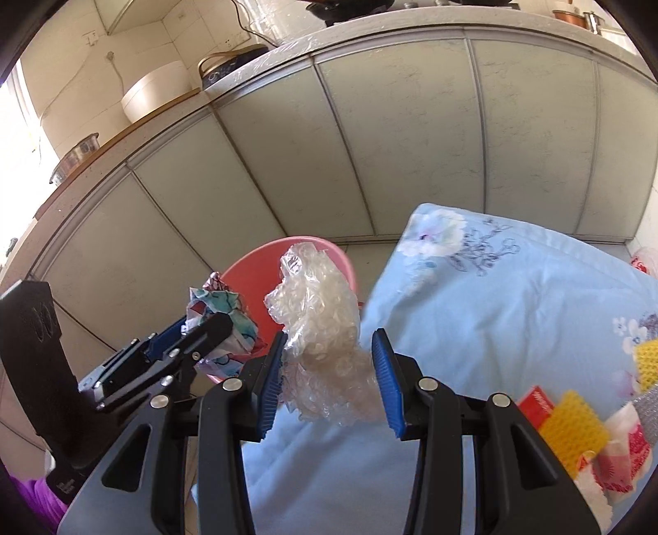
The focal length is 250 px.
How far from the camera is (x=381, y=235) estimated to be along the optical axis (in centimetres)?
92.1

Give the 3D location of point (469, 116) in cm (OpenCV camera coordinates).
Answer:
(35.8, -39.5, 48.5)

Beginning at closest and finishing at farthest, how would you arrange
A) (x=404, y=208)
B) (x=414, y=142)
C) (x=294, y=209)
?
1. (x=414, y=142)
2. (x=404, y=208)
3. (x=294, y=209)

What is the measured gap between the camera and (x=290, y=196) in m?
0.89

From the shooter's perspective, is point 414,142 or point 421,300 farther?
point 414,142

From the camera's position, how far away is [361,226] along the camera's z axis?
913 millimetres

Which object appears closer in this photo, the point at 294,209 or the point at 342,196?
the point at 342,196

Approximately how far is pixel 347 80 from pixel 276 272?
0.52m

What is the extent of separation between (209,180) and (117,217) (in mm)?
323

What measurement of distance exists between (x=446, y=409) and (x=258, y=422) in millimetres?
56

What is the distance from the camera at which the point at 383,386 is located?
9.2cm

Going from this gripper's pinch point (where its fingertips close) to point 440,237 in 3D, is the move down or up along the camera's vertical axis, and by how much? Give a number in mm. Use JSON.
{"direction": "up", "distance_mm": 75}

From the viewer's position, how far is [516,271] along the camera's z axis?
209 mm

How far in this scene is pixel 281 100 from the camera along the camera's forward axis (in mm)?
600

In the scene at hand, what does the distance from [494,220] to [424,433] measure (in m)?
0.27

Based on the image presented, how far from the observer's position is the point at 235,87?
1.906ft

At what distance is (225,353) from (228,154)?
782 millimetres

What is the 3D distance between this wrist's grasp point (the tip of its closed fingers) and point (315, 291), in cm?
3.0

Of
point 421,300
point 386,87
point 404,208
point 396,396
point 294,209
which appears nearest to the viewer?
point 396,396

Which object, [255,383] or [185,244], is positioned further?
[185,244]

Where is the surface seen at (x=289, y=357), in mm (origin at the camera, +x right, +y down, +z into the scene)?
(-18, 39, 111)

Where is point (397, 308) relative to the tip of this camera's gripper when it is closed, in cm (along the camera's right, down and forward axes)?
(6.3, -0.1, 10.3)

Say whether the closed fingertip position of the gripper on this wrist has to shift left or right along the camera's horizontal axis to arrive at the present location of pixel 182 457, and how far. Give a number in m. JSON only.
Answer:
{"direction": "left", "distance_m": 0.047}

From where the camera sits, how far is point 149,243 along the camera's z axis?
0.52 meters

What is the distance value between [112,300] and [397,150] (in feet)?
2.73

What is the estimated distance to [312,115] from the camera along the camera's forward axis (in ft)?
2.04

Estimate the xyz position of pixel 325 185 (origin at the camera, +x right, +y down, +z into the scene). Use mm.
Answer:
(-14, -288, 815)
